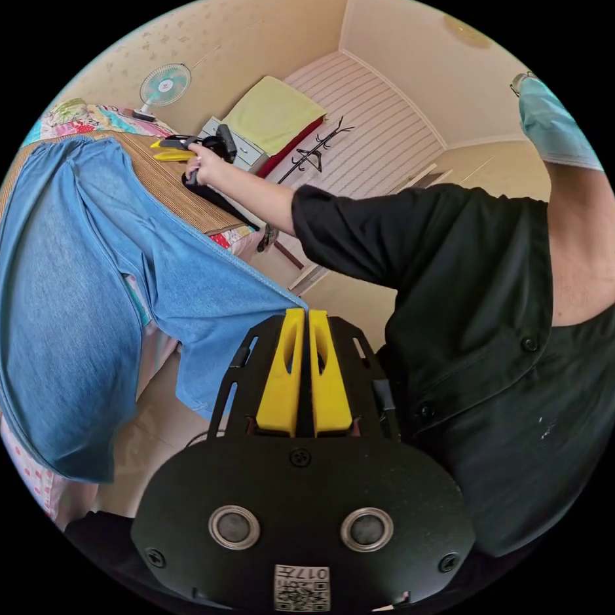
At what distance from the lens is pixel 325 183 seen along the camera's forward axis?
2347mm

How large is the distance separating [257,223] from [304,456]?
0.81 meters

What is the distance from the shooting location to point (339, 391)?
0.07 m

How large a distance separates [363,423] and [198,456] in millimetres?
59

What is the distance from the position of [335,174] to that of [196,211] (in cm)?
251.2

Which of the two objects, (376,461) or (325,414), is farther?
(325,414)

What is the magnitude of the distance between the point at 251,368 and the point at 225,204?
757 millimetres

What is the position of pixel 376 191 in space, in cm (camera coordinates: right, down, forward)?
(102.2, -174.6, 236.2)

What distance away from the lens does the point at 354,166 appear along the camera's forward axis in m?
2.18

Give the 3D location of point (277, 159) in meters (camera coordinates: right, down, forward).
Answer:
(-0.412, -2.015, 2.041)

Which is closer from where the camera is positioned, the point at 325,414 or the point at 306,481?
the point at 306,481

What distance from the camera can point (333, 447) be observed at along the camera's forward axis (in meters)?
0.05

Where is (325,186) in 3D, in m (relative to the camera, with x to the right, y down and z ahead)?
(0.262, -1.765, 2.369)

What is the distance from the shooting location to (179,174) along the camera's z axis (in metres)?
0.53

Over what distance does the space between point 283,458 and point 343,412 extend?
0.096 ft

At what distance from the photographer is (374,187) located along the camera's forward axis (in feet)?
7.64

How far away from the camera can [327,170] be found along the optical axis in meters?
2.23

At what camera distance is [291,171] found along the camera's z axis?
2.09 metres

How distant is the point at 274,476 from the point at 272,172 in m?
3.00

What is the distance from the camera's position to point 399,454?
0.141ft

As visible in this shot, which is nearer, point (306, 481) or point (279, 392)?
point (306, 481)
